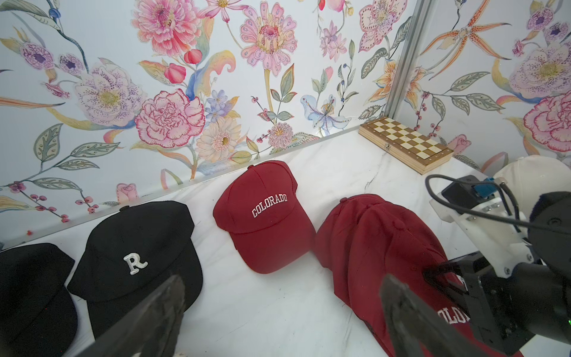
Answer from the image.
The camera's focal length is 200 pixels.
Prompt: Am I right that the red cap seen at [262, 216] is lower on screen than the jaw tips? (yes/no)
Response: no

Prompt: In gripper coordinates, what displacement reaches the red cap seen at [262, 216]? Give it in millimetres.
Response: left 39 mm, down 154 mm, forward 246 mm

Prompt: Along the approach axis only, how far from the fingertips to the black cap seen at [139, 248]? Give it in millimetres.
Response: 179 mm

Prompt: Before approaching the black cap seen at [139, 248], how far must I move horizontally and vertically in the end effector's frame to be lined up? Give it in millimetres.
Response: left 234 mm, down 162 mm

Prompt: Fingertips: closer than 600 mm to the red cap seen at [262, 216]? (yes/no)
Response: yes

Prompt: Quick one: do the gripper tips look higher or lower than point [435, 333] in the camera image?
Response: higher

